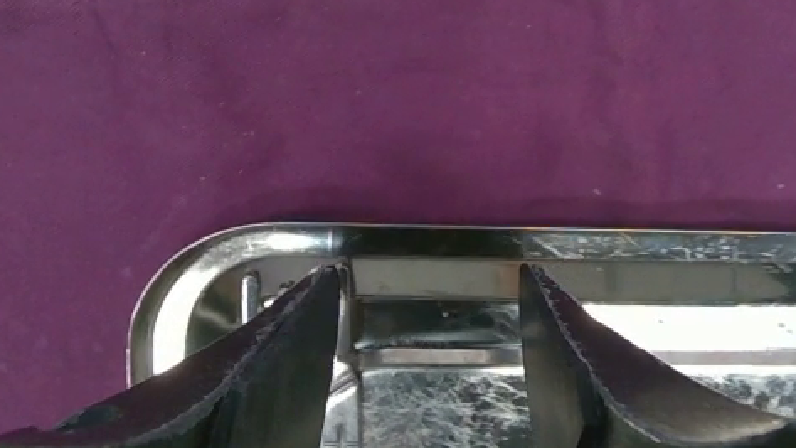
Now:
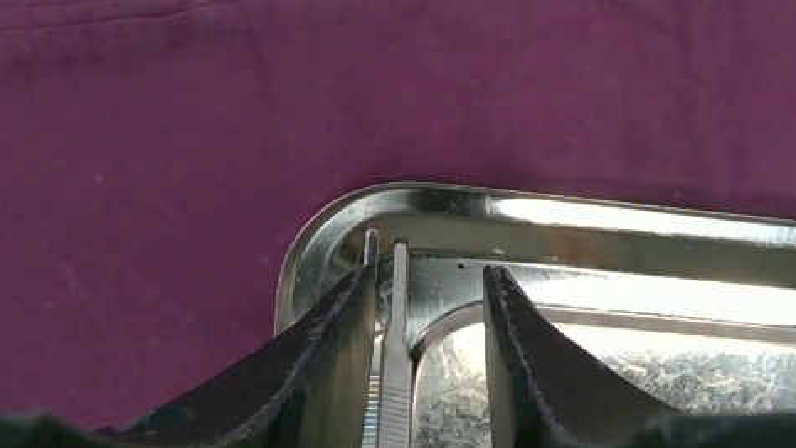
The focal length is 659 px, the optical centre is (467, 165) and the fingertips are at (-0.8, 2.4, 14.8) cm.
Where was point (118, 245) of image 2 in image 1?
out of view
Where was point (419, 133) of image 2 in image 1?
[299, 128]
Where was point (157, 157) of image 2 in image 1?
out of view
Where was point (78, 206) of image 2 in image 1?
out of view
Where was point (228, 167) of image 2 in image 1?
[79, 168]
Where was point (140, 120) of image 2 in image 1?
out of view
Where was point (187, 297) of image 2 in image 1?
[40, 317]
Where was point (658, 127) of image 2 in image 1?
[573, 115]
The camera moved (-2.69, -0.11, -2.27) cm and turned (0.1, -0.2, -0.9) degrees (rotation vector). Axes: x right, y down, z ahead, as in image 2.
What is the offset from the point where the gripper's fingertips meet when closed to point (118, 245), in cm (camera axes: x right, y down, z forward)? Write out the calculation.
Same point in image 1: out of view, so can't triangulate
Estimated depth ≈ 18.1 cm
Right of the camera = (x - centre x) × depth / focal length = (118 - 467) × 18.1 / 659 = -9.6 cm
Down from the camera = (y - centre y) × depth / focal length = (245 - 165) × 18.1 / 659 = 2.2 cm
Offset = (right, down, depth) - fingertips = (-9.6, 2.2, 18.1) - (-0.8, 2.4, 14.8) = (-8.8, -0.2, 3.3) cm
Would closing now pinch that exact spot? no
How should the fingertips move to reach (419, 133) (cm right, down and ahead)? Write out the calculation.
Same point in image 1: (299, 128)
Lens distortion: small
Corrected for the turn = (299, 128) rotated by (-0.1, 0.2, 0.9) degrees = (302, 127)
Shift in x = 302 - 419 = -117 px
Pixels from centre = 302 - 467 = -165 px
Depth = (focal length × move right - pixels from centre × move ahead) / shift = (659 × (-2.69) - (-165) × (-2.27)) / (-117) = (-1772.71 - 374.55) / (-117) = -2147.26 / (-117) = 18.4 cm
Right of the camera = (x - centre x) × depth / focal length = (419 - 467) × 18.4 / 659 = -1.3 cm
Down from the camera = (y - centre y) × depth / focal length = (133 - 165) × 18.4 / 659 = -0.9 cm
Offset = (right, down, depth) - fingertips = (-1.3, -0.9, 18.4) - (-0.8, 2.4, 14.8) = (-0.5, -3.3, 3.6) cm
Would closing now pinch that exact spot? no
